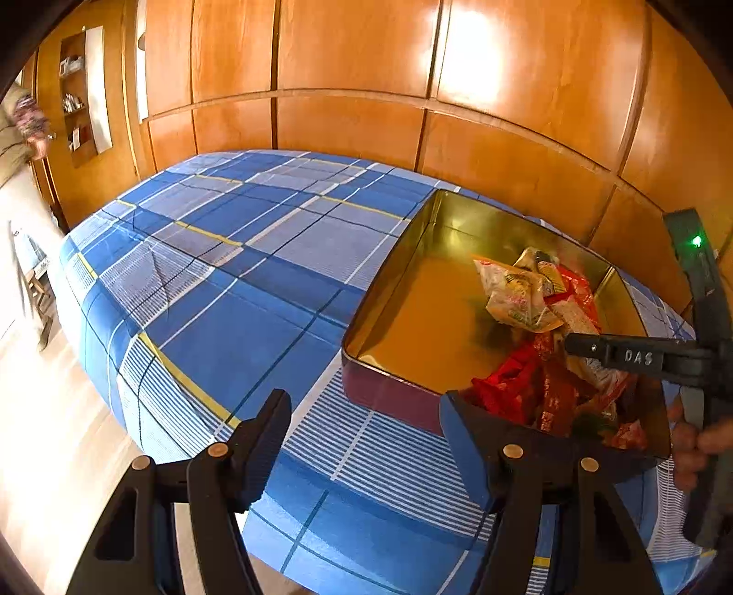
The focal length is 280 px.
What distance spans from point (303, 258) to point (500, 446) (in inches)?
10.34

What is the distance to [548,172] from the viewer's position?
0.39 meters

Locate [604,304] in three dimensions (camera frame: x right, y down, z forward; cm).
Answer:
(32.4, -2.0, 27.7)

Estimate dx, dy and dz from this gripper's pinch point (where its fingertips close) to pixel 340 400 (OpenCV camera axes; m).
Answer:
(-0.016, 0.020, 0.053)

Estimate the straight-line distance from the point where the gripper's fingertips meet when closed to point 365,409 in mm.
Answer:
55

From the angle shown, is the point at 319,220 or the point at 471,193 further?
the point at 471,193

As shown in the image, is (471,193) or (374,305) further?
(471,193)

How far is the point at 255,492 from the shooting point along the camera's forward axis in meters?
0.07

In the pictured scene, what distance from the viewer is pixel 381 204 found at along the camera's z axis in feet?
1.27

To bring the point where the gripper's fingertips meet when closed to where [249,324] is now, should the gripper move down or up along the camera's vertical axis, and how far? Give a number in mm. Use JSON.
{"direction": "up", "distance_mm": 30}

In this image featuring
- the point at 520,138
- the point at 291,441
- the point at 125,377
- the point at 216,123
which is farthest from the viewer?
the point at 216,123

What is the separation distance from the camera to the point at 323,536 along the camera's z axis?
0.410 ft

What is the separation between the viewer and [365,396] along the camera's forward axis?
0.17 metres

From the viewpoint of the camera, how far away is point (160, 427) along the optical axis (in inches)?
6.31

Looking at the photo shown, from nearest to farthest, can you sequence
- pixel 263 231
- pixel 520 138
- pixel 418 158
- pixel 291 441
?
pixel 291 441, pixel 263 231, pixel 520 138, pixel 418 158

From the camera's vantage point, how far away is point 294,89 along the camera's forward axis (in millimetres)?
481

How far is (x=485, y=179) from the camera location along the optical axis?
0.47 metres

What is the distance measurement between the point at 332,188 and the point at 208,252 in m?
0.23

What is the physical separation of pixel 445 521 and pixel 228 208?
44.9 cm

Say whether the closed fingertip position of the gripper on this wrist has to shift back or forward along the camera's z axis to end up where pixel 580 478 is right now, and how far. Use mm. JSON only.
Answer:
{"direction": "back", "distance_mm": 81}

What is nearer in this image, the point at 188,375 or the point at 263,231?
the point at 188,375

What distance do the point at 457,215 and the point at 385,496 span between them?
0.32 meters

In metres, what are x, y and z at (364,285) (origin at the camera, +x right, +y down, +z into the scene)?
(0.000, -0.031, 0.266)

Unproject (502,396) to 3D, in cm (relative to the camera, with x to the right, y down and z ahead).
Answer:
(9.3, 5.2, 16.8)

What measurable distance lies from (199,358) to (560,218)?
2.028 feet

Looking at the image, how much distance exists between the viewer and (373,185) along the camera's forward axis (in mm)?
436
